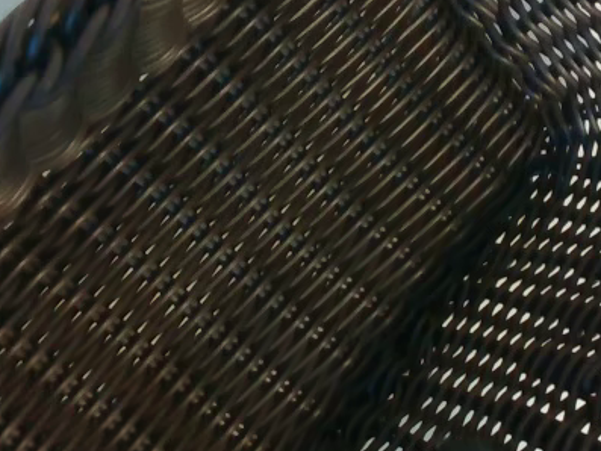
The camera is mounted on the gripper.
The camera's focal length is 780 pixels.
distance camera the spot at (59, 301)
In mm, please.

242

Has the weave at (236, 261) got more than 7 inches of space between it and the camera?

yep

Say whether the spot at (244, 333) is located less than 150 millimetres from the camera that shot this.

nope

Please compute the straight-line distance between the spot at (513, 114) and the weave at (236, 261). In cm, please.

11.7

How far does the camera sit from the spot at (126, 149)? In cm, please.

24.5

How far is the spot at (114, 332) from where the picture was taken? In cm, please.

24.8

